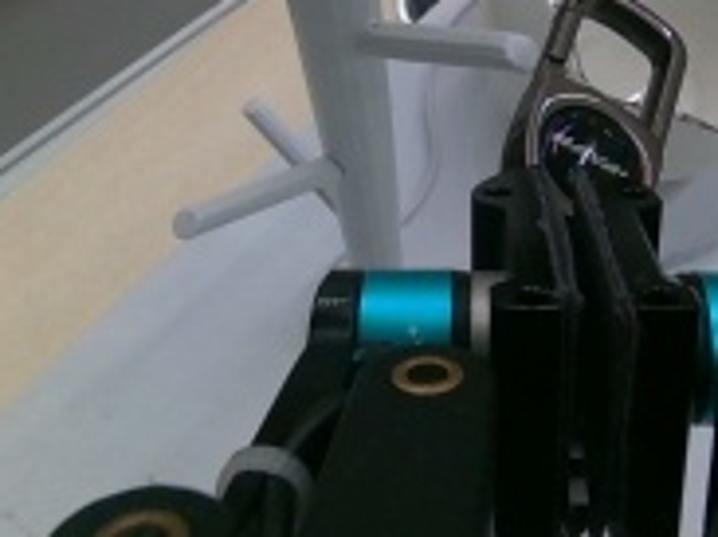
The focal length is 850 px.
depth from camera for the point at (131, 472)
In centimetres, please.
34.0 cm.
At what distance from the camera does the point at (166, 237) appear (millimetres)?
389 mm.
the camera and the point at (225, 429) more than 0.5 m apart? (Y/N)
N.
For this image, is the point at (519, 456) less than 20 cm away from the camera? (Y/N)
Y.
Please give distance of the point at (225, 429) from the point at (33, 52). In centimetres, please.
103.3 cm.
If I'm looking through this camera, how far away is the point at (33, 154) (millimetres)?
1151 mm.
